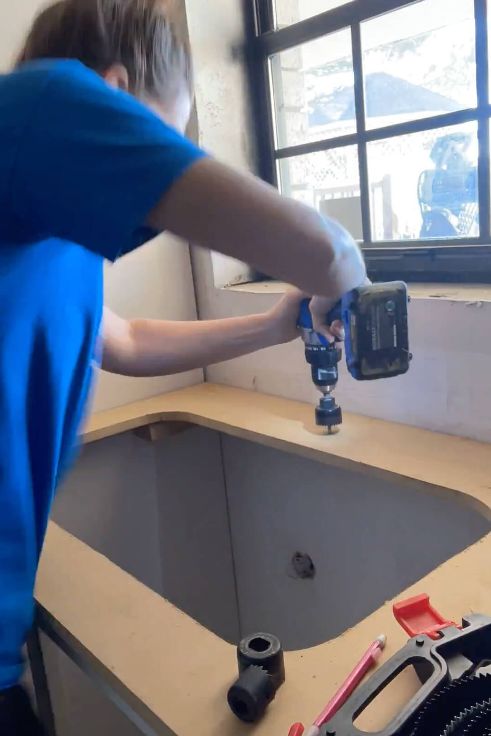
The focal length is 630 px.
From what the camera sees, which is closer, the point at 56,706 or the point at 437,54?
the point at 56,706

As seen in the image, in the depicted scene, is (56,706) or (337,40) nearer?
(56,706)

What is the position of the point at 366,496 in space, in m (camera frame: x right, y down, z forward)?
(0.23, 0.24, 1.20)

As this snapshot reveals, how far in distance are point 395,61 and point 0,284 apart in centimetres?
100

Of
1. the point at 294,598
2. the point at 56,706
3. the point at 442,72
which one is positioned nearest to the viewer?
the point at 56,706

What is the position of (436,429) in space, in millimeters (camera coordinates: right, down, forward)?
(328, 105, 1092)

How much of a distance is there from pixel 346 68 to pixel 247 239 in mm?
1009

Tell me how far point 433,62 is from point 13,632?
3.72ft

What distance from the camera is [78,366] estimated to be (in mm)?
669

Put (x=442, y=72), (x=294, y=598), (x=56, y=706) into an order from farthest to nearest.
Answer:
(x=294, y=598), (x=442, y=72), (x=56, y=706)

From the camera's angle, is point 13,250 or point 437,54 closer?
point 13,250

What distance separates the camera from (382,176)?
50.6 inches

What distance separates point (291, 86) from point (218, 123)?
0.62 feet

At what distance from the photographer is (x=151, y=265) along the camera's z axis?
4.77 feet

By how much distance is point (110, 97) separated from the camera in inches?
16.5

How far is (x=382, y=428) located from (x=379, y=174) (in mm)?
527

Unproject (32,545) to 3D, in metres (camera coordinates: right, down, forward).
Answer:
(-0.21, 0.18, 0.63)

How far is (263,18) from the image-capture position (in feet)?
4.76

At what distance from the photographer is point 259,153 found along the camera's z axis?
1.53 metres

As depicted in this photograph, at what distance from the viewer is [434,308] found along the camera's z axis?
1038 mm

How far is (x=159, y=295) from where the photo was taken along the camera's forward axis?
1.48m

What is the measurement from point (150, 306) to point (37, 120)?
1056mm

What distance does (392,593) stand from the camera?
3.97 ft
